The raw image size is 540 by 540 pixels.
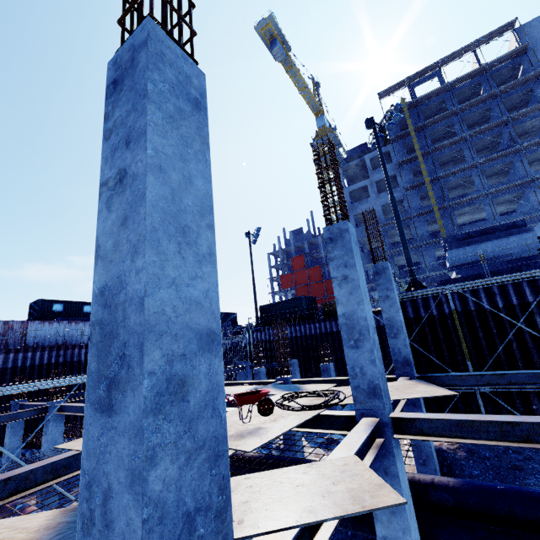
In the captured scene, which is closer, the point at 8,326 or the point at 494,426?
the point at 494,426

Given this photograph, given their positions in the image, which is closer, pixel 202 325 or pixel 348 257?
pixel 202 325

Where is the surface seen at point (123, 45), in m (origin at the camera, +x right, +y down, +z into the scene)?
(-1.24, -1.90, 2.28)

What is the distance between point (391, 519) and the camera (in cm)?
483

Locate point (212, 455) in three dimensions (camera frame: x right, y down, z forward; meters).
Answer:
(-0.35, 1.13, 1.64)

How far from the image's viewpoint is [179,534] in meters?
1.37

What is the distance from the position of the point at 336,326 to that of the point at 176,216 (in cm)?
2337

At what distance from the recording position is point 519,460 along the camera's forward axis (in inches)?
358

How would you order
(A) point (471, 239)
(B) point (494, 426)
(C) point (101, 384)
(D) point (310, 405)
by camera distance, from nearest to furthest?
(C) point (101, 384) → (B) point (494, 426) → (D) point (310, 405) → (A) point (471, 239)

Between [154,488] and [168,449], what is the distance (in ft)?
0.53

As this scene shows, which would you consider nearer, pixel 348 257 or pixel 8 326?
pixel 348 257

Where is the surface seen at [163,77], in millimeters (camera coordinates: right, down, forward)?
(-825, -1489, 2086)

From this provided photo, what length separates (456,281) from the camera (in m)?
13.9

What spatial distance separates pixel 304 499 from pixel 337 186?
234 inches

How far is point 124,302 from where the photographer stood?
1619 millimetres

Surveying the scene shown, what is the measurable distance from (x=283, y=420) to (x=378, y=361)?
2.27 m

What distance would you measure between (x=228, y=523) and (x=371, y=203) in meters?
42.5

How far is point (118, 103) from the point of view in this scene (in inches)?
84.3

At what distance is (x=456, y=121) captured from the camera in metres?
35.3

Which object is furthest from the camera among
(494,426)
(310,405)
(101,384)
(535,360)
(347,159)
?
(347,159)

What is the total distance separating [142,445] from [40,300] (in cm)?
3421

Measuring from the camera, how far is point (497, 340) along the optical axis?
11578 mm

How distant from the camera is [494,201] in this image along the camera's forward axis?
33438 millimetres
